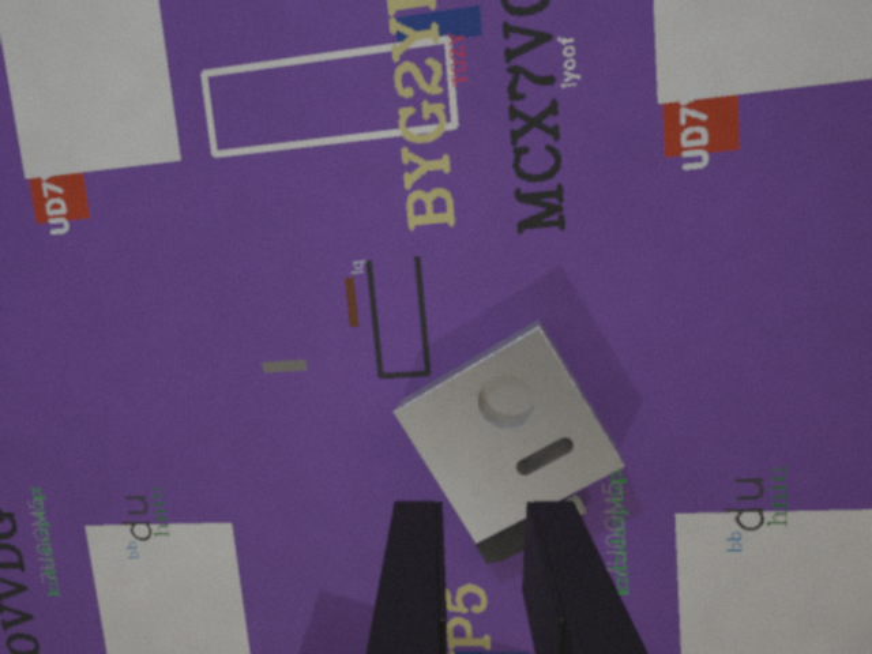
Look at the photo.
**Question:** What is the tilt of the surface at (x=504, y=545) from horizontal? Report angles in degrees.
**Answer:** 0

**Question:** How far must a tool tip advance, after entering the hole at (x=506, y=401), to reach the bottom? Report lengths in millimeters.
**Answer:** 4

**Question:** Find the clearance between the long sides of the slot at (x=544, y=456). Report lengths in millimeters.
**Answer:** 6

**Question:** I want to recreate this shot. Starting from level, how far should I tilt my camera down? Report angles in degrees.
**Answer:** 78

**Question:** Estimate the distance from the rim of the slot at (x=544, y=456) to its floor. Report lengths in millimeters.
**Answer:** 12

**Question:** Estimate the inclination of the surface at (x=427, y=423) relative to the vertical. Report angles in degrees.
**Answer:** 90

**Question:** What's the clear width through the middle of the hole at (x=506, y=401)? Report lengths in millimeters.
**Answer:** 20

